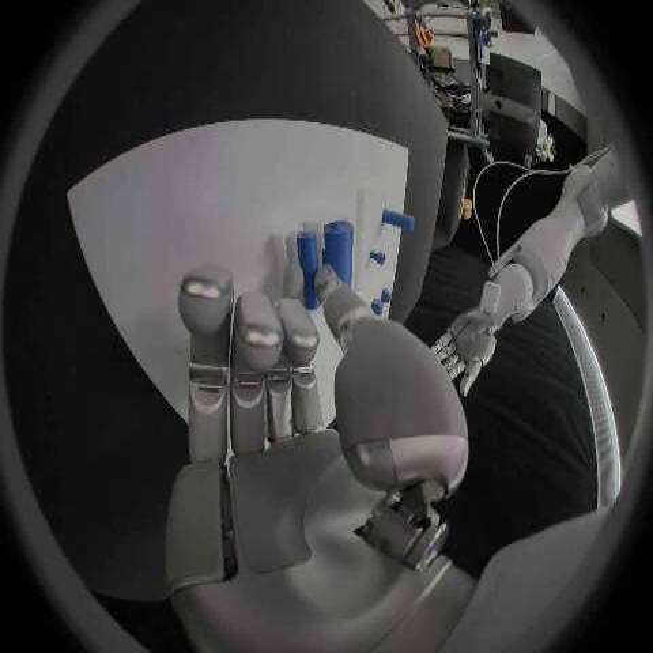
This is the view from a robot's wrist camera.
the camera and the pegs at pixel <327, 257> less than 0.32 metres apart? yes
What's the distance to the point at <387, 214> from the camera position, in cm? Its depth is about 22.4 centimetres.
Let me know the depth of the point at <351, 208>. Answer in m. Roughly 0.183 metres.
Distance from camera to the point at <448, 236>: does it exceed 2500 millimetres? no
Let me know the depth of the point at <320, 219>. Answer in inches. Its depth is about 6.2 inches.
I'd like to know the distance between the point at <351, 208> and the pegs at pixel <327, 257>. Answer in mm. roughly 71 millimetres
